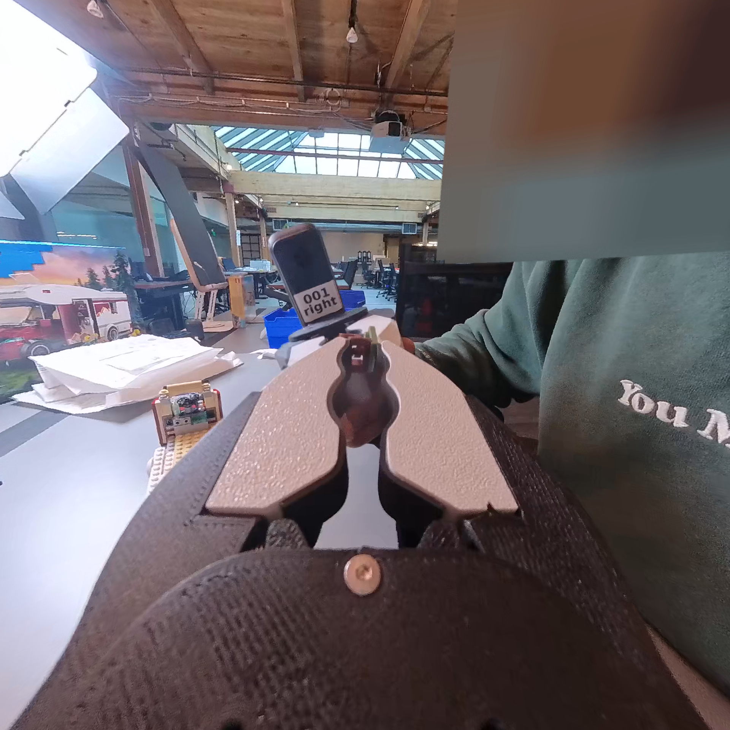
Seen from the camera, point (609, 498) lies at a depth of 20cm.
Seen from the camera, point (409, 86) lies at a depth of 416cm.
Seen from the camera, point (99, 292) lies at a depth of 55cm.
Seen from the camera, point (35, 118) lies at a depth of 47cm.
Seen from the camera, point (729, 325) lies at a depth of 16cm.
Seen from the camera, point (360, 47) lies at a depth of 361cm.
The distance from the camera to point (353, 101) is 427cm.
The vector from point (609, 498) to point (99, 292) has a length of 76cm.
